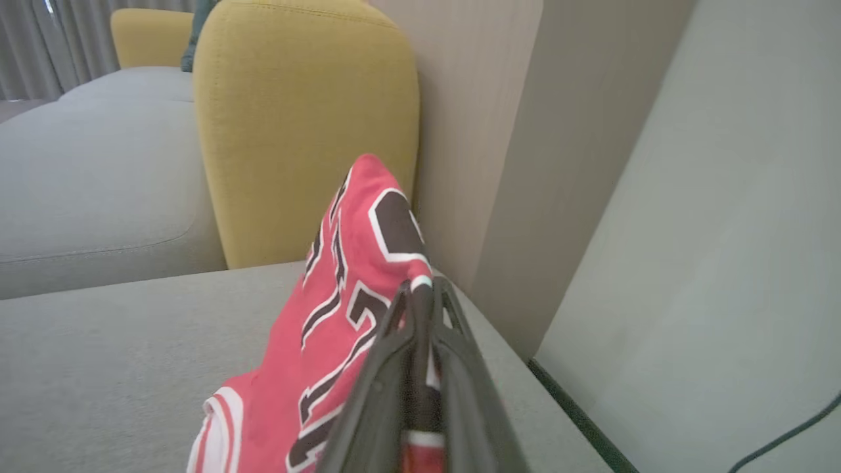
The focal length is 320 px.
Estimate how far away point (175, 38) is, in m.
1.89
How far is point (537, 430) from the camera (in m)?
0.28
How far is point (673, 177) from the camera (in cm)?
41.6
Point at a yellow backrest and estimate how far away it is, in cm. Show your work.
Location: (305, 74)
Edge pixels: (200, 137), (417, 115)
Apparent span = √((417 − 200)² + (137 − 115)²) = 218 px
Actual span ≈ 29.3 cm
Distance from the camera = focal length × actual span / apparent span = 320 × 29.3 / 218 = 43.0 cm
